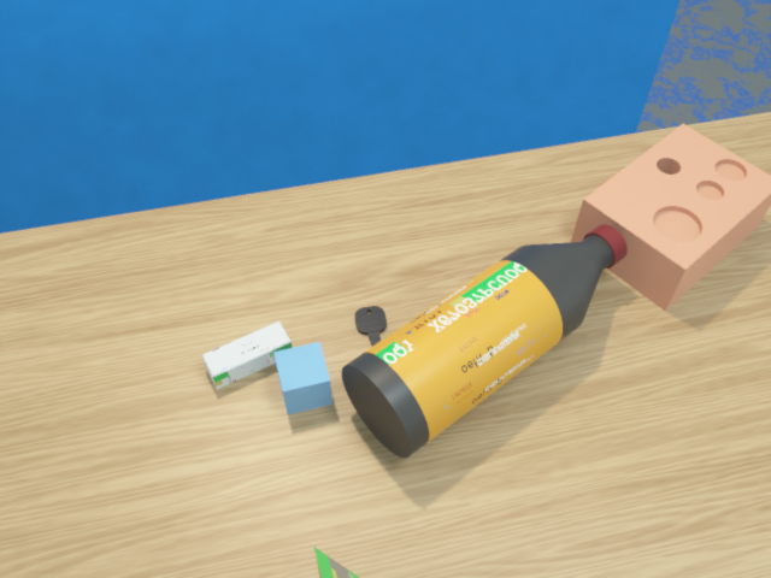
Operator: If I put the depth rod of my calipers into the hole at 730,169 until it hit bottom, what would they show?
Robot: 0.005 m
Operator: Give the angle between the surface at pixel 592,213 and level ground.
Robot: 89°
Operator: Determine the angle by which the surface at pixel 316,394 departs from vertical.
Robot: 0°
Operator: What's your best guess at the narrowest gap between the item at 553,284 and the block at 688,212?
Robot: 0.005 m
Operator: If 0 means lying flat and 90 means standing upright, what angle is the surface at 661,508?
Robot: 0°
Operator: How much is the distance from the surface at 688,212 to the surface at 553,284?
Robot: 0.141 m
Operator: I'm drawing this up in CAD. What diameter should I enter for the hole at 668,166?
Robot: 0.018 m
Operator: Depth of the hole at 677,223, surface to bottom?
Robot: 0.005 m
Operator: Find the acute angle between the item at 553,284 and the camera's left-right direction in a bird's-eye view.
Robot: 39°
